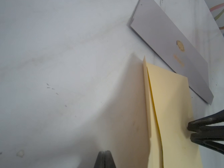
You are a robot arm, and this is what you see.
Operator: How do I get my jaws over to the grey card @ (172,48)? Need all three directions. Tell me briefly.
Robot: The grey card @ (172,48) is 5 in right, 3 in up and 6 in forward.
